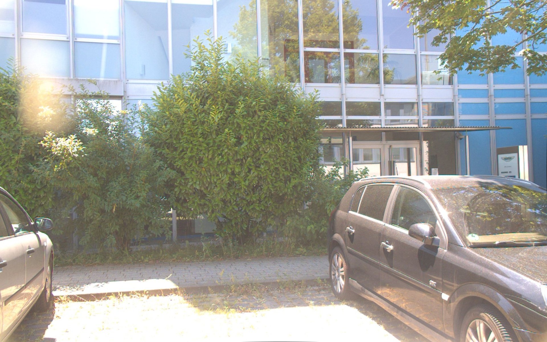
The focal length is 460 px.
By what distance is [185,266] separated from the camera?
759 cm

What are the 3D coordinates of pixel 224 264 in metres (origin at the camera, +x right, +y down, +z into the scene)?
(-0.87, 1.51, 7.57)

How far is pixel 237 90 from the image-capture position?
876cm

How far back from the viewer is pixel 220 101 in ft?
26.9

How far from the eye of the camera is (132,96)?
11.8 metres

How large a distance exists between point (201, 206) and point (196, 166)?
0.79m

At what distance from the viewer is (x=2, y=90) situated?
7.49m

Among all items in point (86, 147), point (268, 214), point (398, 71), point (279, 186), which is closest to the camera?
point (86, 147)

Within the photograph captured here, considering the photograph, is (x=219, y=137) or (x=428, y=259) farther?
(x=219, y=137)

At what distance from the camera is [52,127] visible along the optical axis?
797 cm

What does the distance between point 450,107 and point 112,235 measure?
422 inches

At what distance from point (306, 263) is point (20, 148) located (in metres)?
4.94

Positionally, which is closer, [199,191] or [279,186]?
[279,186]

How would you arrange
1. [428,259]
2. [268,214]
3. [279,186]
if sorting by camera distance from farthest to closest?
1. [268,214]
2. [279,186]
3. [428,259]

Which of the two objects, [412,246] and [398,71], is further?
[398,71]

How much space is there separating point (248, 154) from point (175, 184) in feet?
4.59

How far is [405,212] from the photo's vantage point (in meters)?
4.50

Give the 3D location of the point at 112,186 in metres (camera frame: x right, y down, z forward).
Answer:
(-2.71, 0.28, 7.55)

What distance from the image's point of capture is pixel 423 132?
13594 mm

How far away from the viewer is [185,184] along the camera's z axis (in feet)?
26.8

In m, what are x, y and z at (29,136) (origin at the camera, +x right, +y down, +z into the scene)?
(-3.97, -0.49, 7.34)

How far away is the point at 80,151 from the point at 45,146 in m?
0.52

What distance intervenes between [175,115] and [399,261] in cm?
528
